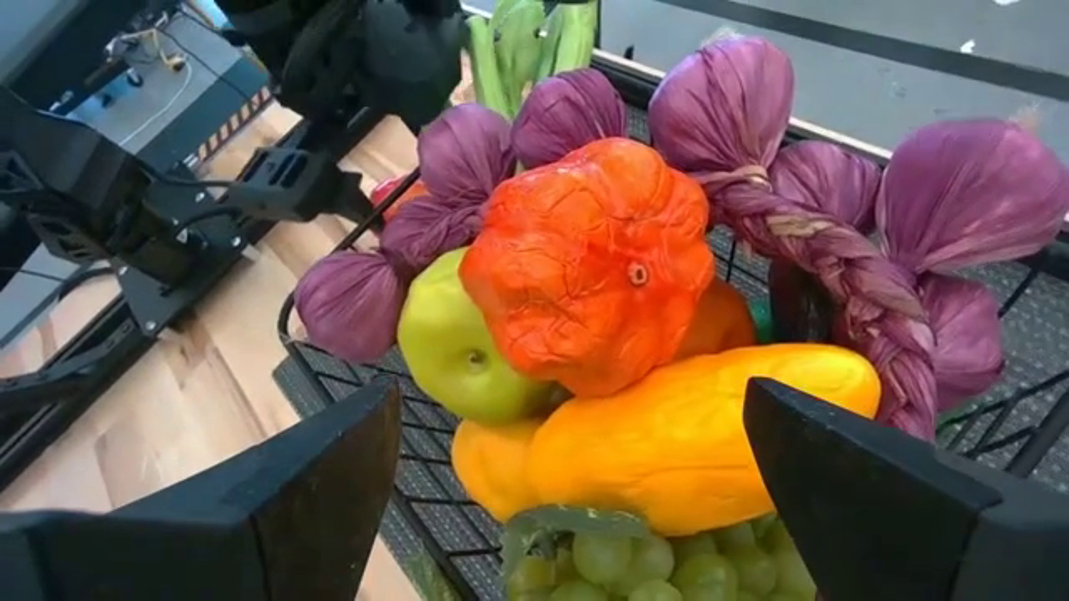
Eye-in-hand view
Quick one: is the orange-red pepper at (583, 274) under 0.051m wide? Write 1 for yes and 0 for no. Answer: 0
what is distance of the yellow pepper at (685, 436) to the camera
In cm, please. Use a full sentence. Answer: Measured from the camera, the yellow pepper at (685, 436) is 16.1cm away.
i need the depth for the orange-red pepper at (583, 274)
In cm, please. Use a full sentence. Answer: In this image, the depth of the orange-red pepper at (583, 274) is roughly 14.8cm.
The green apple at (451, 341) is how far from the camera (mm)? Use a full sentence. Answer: The estimated depth of the green apple at (451, 341) from the camera is 202mm.
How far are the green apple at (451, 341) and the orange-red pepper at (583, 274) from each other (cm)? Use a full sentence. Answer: Measured in 3D, the distance from the green apple at (451, 341) to the orange-red pepper at (583, 274) is 7.3cm.
